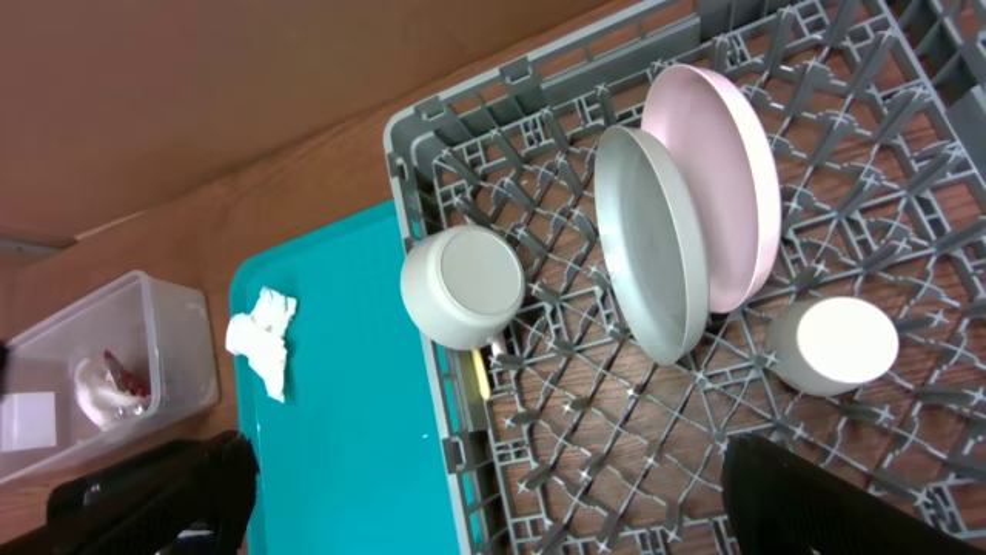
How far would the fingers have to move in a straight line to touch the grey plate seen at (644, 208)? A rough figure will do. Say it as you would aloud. three hundred thirty-seven millimetres
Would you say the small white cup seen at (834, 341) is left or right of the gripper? right
